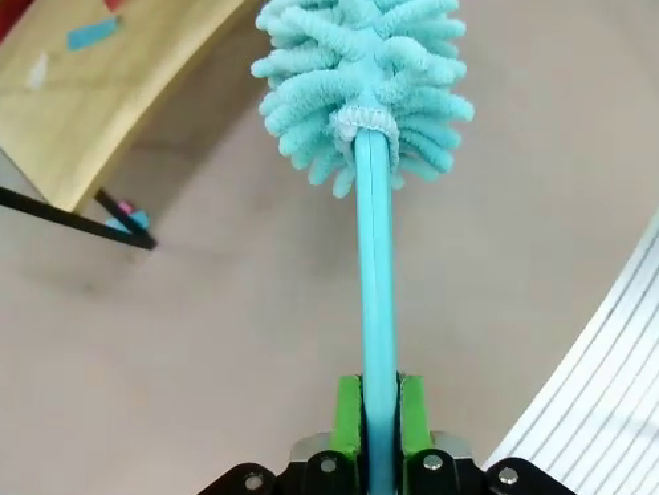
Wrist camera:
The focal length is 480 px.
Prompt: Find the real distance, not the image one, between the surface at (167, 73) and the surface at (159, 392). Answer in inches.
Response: 12.1 in

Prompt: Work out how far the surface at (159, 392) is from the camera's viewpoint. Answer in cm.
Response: 45.5 cm

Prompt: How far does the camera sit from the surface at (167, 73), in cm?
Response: 32.3 cm

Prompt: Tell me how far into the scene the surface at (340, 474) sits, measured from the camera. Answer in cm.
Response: 10.1 cm

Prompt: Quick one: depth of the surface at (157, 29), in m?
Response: 0.330 m

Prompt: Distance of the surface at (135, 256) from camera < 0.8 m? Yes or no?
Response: yes

